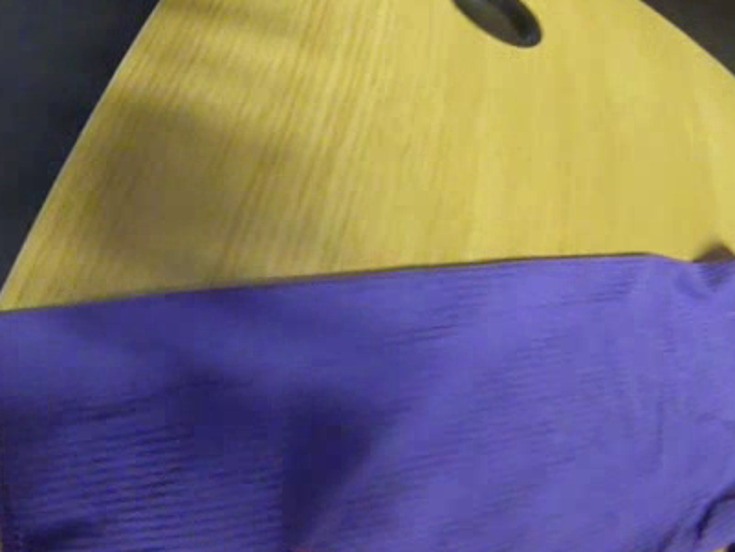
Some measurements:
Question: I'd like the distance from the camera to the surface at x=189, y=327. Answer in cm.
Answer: 15.8 centimetres

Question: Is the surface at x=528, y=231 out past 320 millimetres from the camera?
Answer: Nope

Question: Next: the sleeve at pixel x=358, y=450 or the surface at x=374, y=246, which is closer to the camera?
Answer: The sleeve at pixel x=358, y=450

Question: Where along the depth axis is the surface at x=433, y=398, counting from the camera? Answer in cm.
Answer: 18.6 centimetres

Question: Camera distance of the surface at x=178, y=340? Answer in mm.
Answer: 156 millimetres

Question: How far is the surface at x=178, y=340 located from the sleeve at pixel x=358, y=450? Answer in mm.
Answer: 66 millimetres

